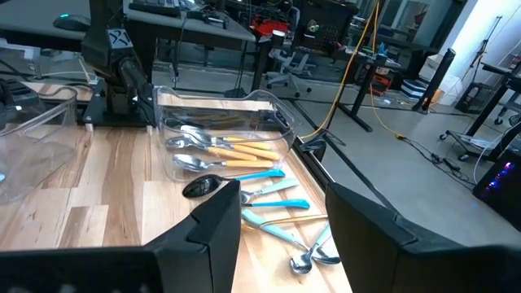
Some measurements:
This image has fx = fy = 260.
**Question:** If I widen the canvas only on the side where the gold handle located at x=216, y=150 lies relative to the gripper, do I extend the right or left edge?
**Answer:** Left

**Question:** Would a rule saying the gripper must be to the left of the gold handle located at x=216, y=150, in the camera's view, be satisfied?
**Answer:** No

